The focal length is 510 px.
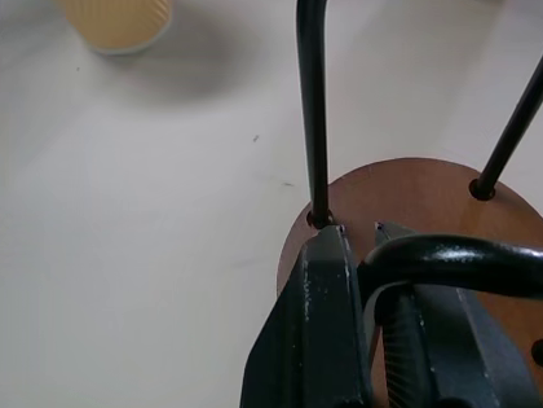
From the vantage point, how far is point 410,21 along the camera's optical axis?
0.269 metres

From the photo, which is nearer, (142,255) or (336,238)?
(336,238)

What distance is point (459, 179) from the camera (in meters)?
0.184

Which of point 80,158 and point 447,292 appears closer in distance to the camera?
point 447,292

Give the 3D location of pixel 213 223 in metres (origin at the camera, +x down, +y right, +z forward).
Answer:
(0.008, -0.025, 0.227)

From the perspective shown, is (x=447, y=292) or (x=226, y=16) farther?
(x=226, y=16)

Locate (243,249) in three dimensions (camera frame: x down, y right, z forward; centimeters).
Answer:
(1.9, -1.1, 22.0)

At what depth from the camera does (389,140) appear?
0.774ft

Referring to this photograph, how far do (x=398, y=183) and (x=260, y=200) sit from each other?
68mm

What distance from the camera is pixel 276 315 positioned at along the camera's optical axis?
7.4 cm

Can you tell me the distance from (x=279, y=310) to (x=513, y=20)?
0.256m

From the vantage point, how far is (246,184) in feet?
0.768

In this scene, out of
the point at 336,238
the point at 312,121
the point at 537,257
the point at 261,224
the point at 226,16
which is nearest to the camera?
the point at 537,257

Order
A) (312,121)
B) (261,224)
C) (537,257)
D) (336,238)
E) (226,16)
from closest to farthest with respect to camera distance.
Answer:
1. (537,257)
2. (336,238)
3. (312,121)
4. (261,224)
5. (226,16)

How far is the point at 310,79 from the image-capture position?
0.351ft

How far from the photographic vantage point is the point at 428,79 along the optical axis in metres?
0.250

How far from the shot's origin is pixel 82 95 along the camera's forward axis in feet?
0.876

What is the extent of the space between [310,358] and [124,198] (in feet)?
0.626

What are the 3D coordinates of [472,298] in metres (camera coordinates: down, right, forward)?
(0.013, 0.029, 0.071)

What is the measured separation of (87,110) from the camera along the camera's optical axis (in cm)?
26.2

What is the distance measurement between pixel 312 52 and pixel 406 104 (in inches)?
6.14

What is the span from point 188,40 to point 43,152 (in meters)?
0.094

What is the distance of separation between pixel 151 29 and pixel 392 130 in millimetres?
136
